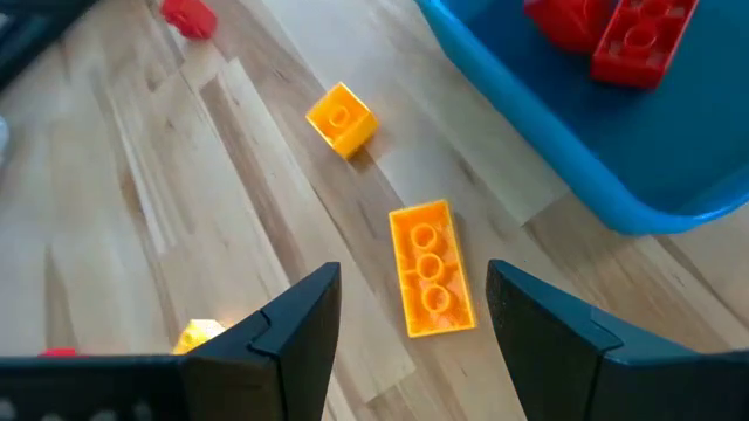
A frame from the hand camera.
The width of the small yellow-orange block is 1.6 inches.
The depth of the orange brick is 7.5 inches.
A straight line from the small yellow-orange block at (341, 119) to the orange brick at (432, 282) would be 4.6 inches long.
